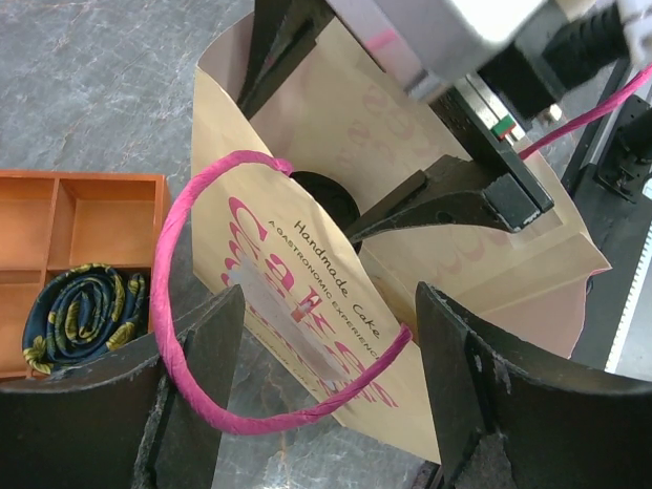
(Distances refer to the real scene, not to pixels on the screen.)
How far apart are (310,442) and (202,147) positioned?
295mm

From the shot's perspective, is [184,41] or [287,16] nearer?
[287,16]

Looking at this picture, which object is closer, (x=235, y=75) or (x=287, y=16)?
(x=287, y=16)

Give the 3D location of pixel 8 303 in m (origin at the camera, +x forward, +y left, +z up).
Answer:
(0.364, 0.279, -0.052)

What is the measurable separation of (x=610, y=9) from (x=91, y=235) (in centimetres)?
42.9

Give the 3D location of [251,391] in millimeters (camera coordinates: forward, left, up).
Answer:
(384, 69, -137)

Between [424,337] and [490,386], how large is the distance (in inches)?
2.27

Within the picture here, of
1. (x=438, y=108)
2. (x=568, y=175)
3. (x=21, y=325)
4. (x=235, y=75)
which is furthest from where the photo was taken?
(x=568, y=175)

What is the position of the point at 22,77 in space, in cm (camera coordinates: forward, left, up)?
(44.3, 32.5, 18.0)

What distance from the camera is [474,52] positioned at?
0.252ft

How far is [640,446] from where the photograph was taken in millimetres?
46

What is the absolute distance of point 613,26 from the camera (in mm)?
74

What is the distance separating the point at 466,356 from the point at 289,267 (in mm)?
109

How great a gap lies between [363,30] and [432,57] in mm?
16

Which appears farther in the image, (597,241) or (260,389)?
(597,241)

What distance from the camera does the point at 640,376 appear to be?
0.472 m

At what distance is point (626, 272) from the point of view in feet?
1.696

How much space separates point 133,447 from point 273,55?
0.518 feet

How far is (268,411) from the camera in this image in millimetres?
380

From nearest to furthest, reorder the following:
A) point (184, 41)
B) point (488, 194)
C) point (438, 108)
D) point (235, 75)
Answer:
point (488, 194), point (438, 108), point (235, 75), point (184, 41)

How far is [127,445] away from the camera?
0.067m

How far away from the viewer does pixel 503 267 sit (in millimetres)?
248

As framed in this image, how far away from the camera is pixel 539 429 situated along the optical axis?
0.061 m
